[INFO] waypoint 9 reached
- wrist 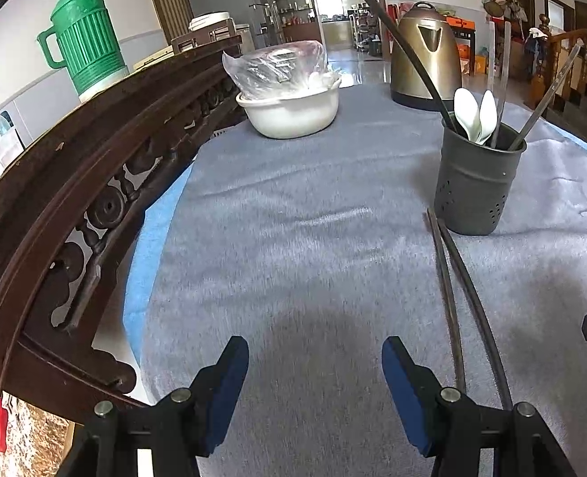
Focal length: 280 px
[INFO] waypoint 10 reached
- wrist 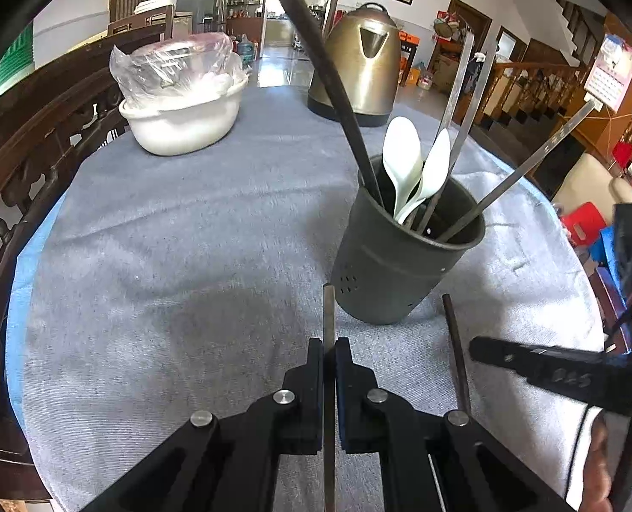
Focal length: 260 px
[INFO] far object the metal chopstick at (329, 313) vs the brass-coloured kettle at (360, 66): the brass-coloured kettle
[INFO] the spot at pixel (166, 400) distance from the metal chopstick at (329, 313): 12.8 cm
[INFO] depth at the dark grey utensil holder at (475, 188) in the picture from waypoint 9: 19.4 cm
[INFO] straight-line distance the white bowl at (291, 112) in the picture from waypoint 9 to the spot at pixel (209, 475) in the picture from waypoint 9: 44.5 cm
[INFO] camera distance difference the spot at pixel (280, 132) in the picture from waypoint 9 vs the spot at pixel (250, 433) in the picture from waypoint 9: 27.5 cm
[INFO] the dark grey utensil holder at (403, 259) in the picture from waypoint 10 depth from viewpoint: 13.5 cm
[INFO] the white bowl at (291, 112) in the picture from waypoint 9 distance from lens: 39.1 cm
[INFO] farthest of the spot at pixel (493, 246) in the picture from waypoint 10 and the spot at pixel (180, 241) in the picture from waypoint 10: the spot at pixel (493, 246) in the picture from waypoint 10
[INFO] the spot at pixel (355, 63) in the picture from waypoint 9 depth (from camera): 347.9 cm
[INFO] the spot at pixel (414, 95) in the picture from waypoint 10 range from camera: 290.2 cm
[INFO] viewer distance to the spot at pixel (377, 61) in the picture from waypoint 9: 350.7 cm
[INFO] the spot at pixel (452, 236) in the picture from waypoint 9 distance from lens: 23.2 cm
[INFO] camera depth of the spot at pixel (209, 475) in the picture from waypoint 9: 13.4 cm
